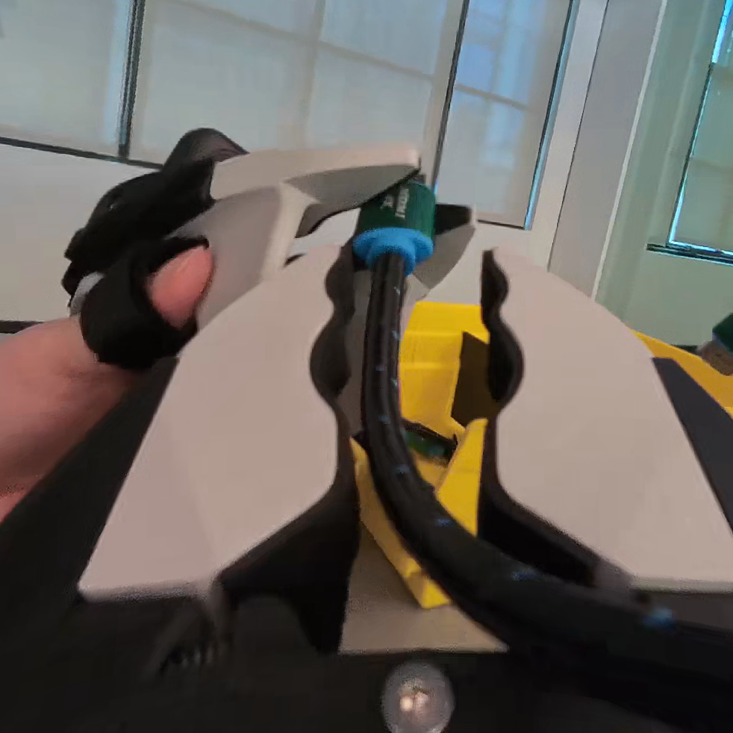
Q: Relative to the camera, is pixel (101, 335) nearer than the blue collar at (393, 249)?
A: No
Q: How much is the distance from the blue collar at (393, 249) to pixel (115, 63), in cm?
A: Roughly 277.3 centimetres
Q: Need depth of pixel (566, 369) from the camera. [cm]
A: Roughly 8.9 centimetres
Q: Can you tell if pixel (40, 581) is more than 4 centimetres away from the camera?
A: Yes
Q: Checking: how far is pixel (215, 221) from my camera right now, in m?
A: Roughly 0.161 metres
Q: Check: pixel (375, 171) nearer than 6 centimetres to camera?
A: No
